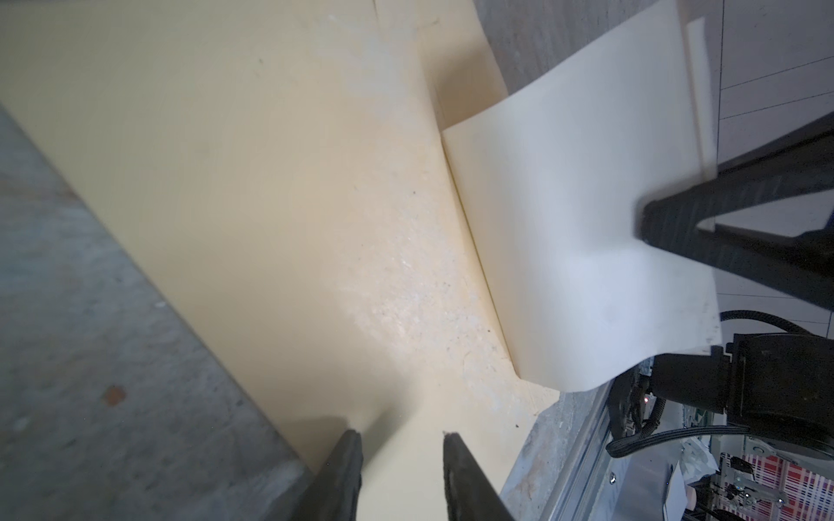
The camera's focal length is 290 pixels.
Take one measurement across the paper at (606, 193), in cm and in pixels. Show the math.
Physical span ≈ 13.0 cm
Edges: (564, 61), (657, 353)
Apparent span = √((657 − 564)² + (353 − 61)²) = 306 px
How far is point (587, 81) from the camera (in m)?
0.10
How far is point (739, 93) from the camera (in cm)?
41.2
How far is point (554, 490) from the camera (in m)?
0.21
